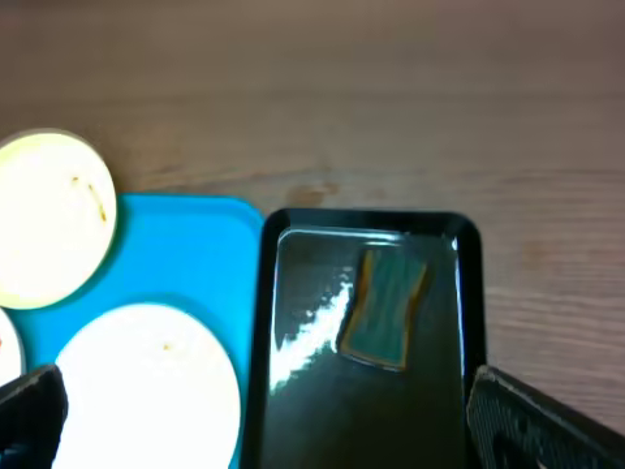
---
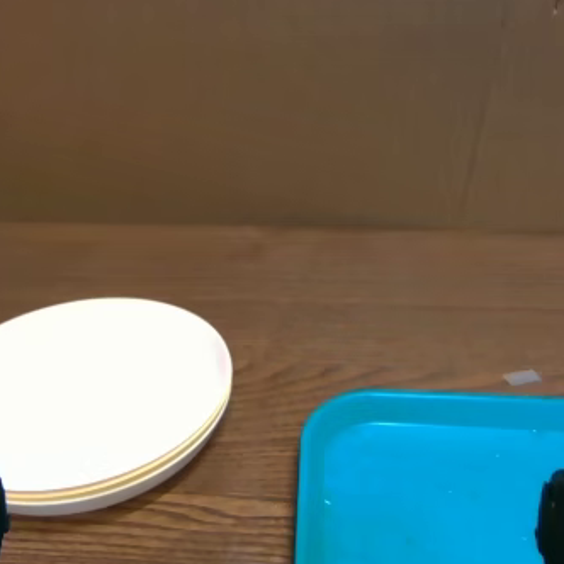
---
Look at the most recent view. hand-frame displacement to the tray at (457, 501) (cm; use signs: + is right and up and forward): [9.9, -15.4, 14.5]
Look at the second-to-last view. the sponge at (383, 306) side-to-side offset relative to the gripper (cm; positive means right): 10.2
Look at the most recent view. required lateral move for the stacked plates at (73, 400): left
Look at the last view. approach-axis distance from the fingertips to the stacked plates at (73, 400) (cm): 22.0
